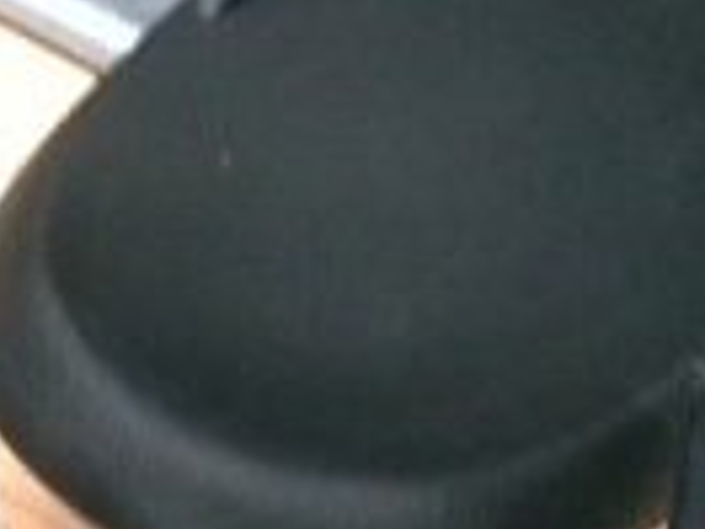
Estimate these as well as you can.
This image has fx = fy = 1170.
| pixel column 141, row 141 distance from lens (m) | 0.16 |
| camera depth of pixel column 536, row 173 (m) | 0.17 |
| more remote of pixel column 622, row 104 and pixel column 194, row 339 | pixel column 622, row 104 |
